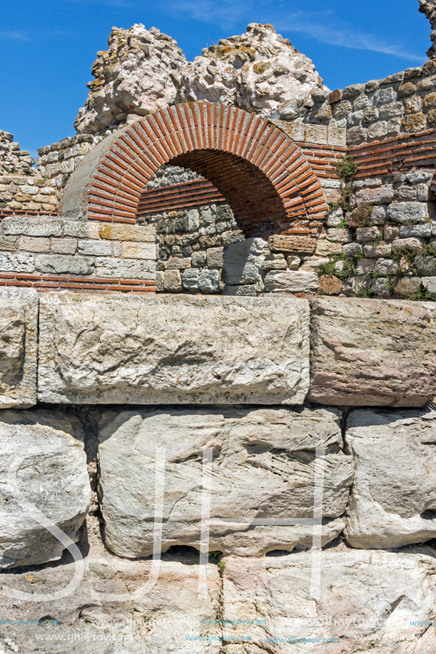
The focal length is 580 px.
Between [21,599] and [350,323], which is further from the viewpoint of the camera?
[350,323]

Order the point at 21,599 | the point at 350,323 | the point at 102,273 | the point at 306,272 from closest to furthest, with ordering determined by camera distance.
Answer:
1. the point at 21,599
2. the point at 350,323
3. the point at 102,273
4. the point at 306,272

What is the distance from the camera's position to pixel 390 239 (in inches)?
269

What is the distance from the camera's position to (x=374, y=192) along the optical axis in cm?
702

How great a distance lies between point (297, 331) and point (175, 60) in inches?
362

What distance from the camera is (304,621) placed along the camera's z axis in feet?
6.59

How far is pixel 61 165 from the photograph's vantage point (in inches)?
404

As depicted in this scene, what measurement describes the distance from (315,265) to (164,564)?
5.58m

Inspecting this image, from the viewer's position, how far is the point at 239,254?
7.67 meters

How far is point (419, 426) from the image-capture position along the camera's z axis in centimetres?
234

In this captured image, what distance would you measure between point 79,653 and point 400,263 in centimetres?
578

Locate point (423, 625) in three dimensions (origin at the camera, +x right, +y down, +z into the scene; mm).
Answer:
(771, 1122, 2164)

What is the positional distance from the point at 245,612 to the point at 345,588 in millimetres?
383

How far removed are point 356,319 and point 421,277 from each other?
186 inches

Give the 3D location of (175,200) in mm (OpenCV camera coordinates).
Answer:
(-735, -2219, 10070)

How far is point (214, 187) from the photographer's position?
896cm

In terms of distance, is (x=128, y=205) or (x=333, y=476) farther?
(x=128, y=205)

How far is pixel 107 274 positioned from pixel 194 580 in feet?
13.4

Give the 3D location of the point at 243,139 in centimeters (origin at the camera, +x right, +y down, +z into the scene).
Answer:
(31, -228, 700)

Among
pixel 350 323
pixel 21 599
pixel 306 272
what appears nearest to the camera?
pixel 21 599

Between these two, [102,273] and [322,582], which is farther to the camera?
[102,273]

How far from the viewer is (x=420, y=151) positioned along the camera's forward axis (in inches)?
259

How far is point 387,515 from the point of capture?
2.22 m
